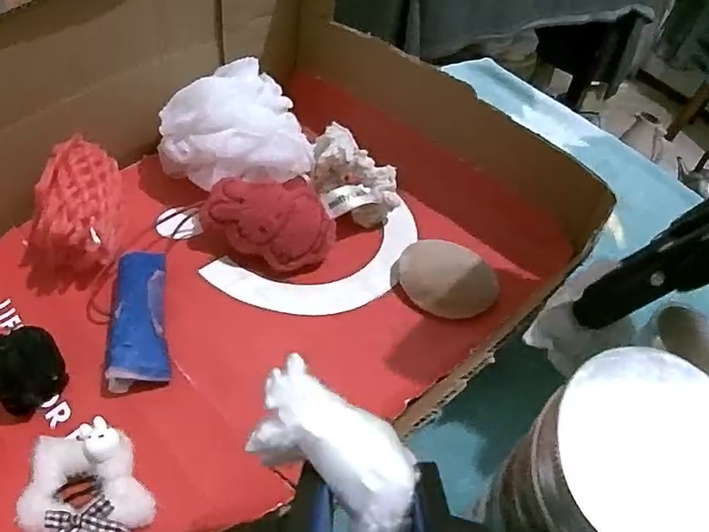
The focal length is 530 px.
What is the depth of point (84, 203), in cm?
23.1
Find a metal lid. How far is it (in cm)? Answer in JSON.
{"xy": [643, 472], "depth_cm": 9.8}
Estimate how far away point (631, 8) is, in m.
1.204
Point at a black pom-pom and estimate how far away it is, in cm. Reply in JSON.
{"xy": [23, 367], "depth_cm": 19.6}
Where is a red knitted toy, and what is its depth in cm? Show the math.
Pixel: (273, 225)
Edge pixels: (204, 229), (335, 226)
Size in pixels = √((335 − 204)² + (229 − 226)²) = 131 px
Physical size ≈ 7.0 cm
Depth = focal length × physical size ÷ size in pixels = 530 × 7.0 ÷ 131 = 28.3 cm
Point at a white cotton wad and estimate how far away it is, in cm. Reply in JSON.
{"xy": [346, 454], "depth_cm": 10.7}
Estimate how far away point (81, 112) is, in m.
0.262
